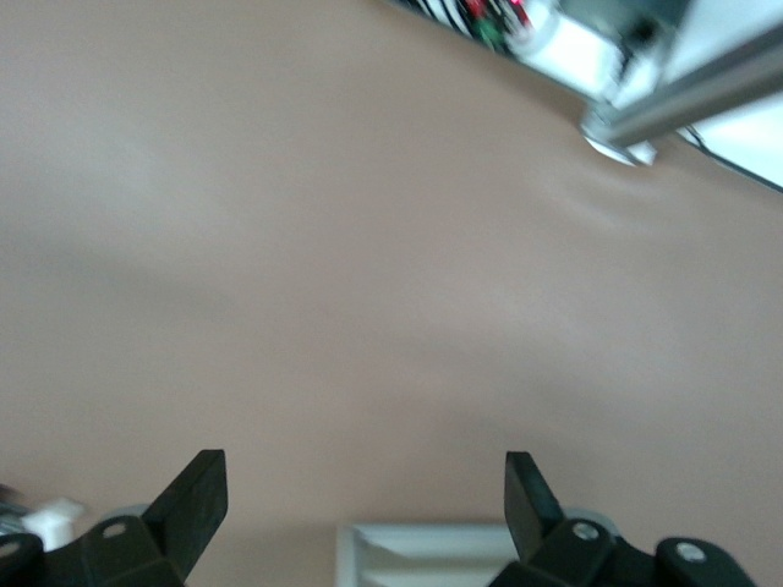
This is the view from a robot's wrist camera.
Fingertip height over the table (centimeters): 33
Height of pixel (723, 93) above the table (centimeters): 15
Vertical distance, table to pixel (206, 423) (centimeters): 0
